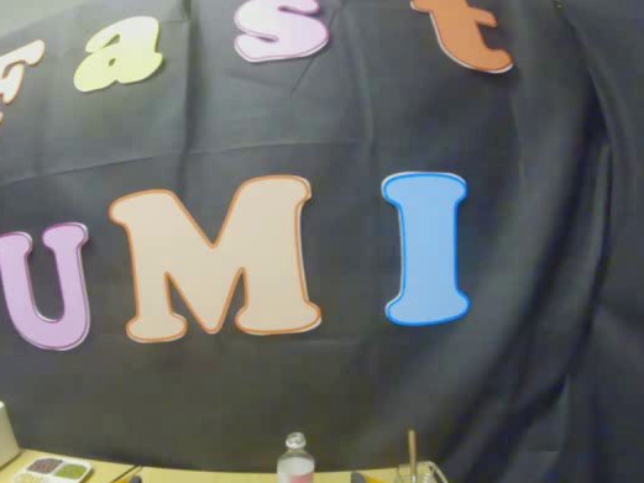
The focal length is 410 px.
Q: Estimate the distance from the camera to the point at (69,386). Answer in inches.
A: The depth is 26.0 inches.
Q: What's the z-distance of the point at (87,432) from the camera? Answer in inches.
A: Its depth is about 25.9 inches.
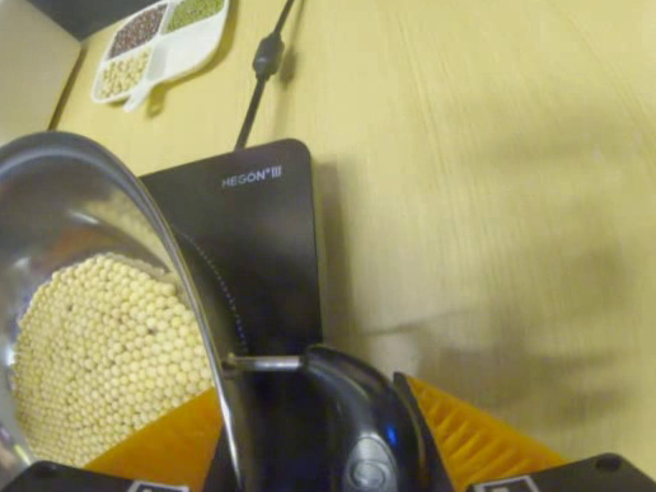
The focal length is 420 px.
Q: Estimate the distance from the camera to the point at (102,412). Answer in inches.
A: The depth is 7.2 inches.
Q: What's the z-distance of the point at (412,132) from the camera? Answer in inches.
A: Its depth is about 9.3 inches.
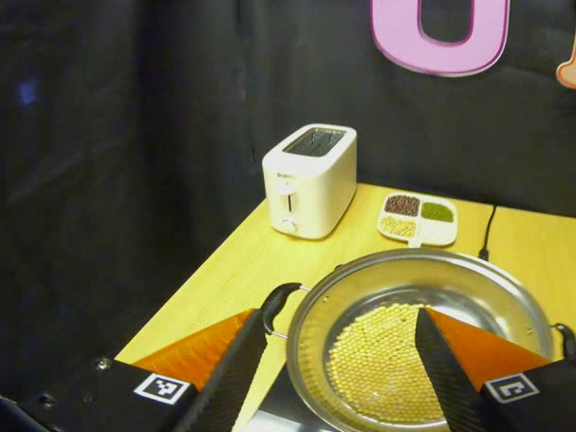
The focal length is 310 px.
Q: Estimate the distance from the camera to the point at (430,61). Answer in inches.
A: The depth is 18.1 inches.
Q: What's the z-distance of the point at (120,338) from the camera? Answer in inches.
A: Its depth is about 23.2 inches.
